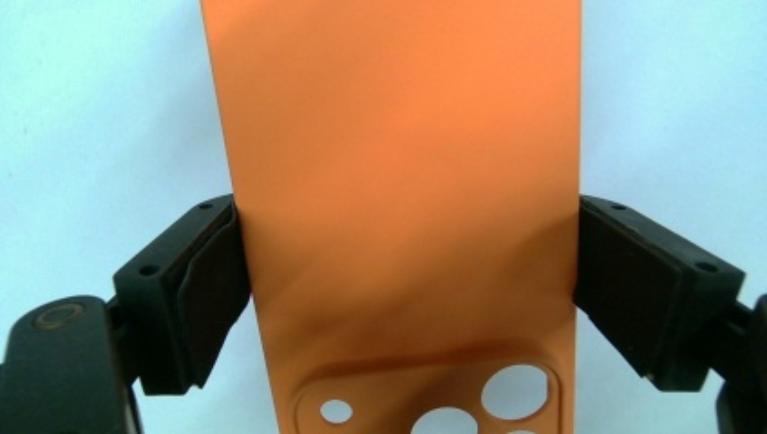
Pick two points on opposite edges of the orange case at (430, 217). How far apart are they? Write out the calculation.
Actual span ≈ 6.8 cm
Endpoints: (241, 217), (576, 217)
Span in pixels = 576 - 241 = 335 px
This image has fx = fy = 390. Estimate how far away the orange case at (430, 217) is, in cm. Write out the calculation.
Distance = focal length · actual span / span in pixels = 390 · 6.8 / 335 = 7.9 cm
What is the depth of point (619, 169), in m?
0.134
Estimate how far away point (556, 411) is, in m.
0.090
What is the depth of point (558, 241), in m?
0.081
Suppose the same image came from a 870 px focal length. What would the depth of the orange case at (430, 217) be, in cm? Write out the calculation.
Distance = focal length · actual span / span in pixels = 870 · 6.8 / 335 = 17.7 cm
